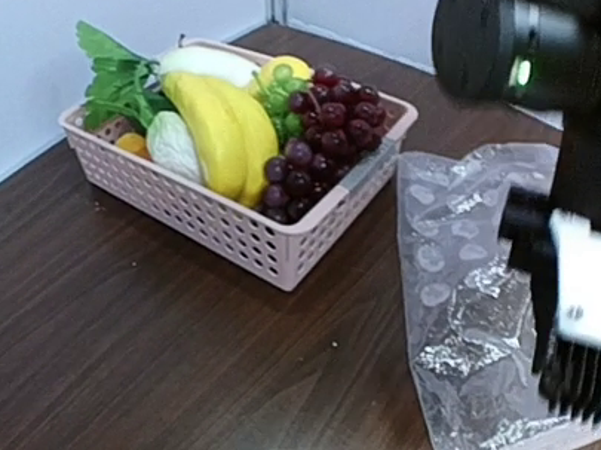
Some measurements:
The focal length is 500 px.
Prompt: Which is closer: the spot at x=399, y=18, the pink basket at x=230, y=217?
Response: The pink basket at x=230, y=217.

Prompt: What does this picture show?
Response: A basket of fruit and vegetables sits on a dark wooden table beside a clear plastic bag, with part of a black gripper in view.

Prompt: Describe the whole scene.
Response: A pale pink perforated basket on a dark wood-grain table holds bananas, dark grapes, green grapes and other produce, with leafy greens sticking out at one end. A clear plastic bag lies flat on the table to the right, partly behind black gripper parts. Pale panels stand behind the table.

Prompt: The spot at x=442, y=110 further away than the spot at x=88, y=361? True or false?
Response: True.

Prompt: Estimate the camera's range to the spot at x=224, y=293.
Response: 16.0 inches.

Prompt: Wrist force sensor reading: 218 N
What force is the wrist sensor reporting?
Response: 218 N

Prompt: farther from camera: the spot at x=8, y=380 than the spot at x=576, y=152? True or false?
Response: True.

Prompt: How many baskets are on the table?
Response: One basket.

